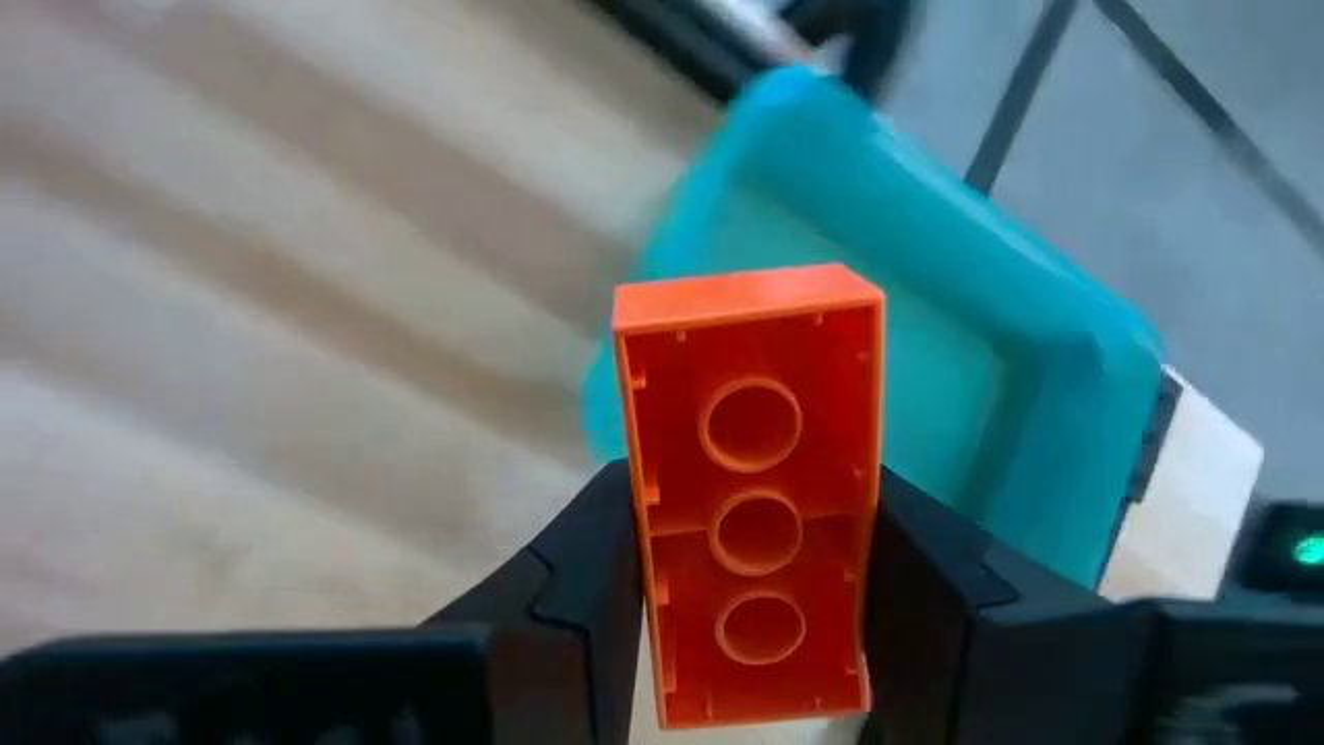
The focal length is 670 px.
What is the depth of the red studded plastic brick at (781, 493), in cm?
8.6
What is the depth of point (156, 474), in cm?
19.1
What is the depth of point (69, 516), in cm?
18.3
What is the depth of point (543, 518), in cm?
23.3
